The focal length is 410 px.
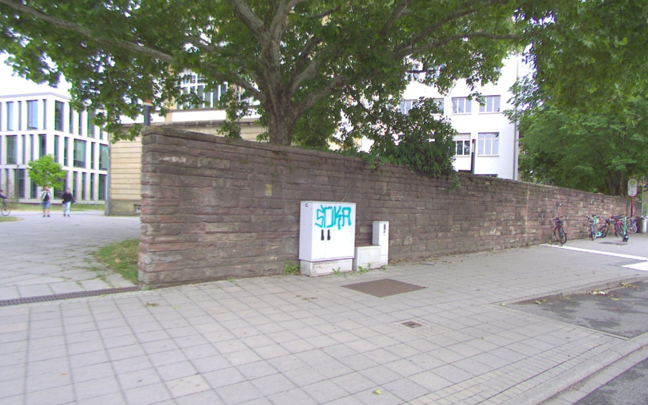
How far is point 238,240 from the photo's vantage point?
7.03 meters

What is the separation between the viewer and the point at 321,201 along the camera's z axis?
7686mm

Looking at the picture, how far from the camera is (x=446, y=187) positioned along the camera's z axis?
11.2m

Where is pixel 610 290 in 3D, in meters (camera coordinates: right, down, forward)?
(5.57, 1.65, 8.04)

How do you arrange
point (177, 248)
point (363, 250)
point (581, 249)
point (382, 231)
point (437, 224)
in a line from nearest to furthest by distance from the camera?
1. point (177, 248)
2. point (363, 250)
3. point (382, 231)
4. point (437, 224)
5. point (581, 249)

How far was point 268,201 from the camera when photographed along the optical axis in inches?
292

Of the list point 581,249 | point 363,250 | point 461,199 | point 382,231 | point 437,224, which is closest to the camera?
point 363,250

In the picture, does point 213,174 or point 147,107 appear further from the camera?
point 147,107

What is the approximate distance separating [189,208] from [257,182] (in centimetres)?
134

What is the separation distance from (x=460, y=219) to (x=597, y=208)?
14022mm

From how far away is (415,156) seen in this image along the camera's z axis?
395 inches

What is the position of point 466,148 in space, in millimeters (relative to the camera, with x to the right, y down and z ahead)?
(13777, -5054, 40123)

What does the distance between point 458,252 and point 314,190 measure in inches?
219

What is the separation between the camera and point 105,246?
30.7ft

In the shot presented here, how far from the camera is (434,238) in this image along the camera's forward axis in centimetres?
1100

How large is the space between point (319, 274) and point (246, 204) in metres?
1.84

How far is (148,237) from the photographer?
6.03 m

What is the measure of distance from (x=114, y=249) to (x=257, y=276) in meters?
3.86

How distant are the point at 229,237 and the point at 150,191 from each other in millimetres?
1497

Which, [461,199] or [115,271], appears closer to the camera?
[115,271]

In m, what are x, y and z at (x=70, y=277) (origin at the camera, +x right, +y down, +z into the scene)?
(-4.06, 1.15, 6.50)

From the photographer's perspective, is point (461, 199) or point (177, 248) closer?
point (177, 248)

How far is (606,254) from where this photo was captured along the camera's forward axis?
13.5m
